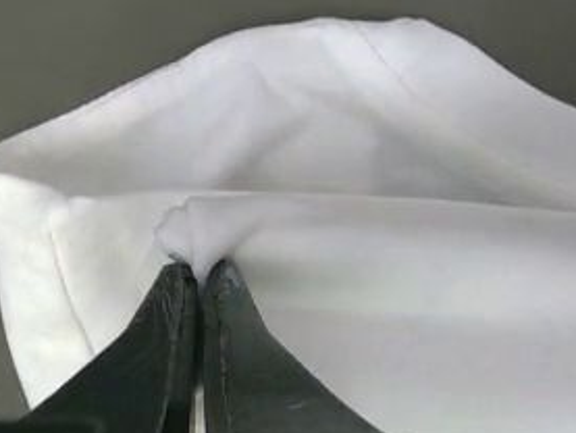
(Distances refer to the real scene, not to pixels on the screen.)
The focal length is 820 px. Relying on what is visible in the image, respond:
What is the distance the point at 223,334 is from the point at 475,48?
0.417 ft

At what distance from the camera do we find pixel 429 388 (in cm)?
20.1

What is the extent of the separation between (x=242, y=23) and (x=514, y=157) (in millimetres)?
76

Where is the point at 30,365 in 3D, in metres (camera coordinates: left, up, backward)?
(0.065, -0.037, -0.199)

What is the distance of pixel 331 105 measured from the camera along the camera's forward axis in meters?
0.203

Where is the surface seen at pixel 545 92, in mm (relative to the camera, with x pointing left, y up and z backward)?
(-64, 31, -212)

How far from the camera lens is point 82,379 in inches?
3.60

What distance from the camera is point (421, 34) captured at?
8.06 inches

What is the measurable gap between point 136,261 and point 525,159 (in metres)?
0.099

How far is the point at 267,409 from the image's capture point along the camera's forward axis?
0.274 feet

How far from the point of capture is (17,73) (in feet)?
0.653

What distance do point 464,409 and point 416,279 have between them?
35 millimetres

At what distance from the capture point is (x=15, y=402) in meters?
0.206

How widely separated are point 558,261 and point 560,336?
0.062ft

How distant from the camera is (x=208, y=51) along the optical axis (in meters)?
0.201

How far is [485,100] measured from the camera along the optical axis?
207 mm

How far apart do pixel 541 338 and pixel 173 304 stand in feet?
0.374

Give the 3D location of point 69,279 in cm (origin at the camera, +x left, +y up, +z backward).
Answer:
(5.3, -1.5, -19.2)
